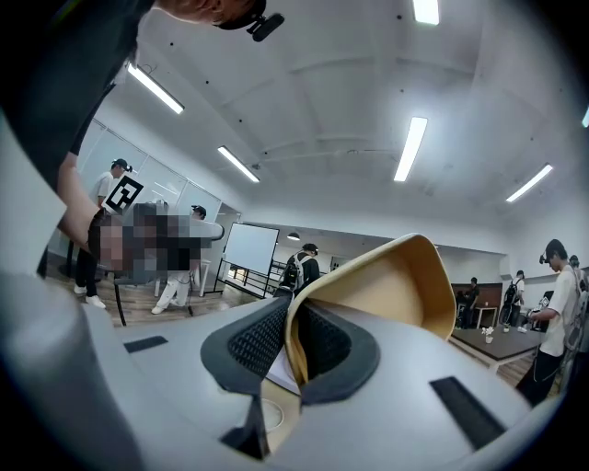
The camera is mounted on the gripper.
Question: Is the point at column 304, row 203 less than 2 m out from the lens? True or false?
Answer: False

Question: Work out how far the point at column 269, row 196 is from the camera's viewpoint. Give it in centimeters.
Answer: 450.0 cm

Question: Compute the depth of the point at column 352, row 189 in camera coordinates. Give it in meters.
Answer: 3.568 m

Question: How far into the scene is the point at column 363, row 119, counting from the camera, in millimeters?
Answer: 1953 mm

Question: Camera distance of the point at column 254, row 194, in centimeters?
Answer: 476.9 cm

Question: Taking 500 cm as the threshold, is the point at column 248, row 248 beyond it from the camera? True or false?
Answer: False

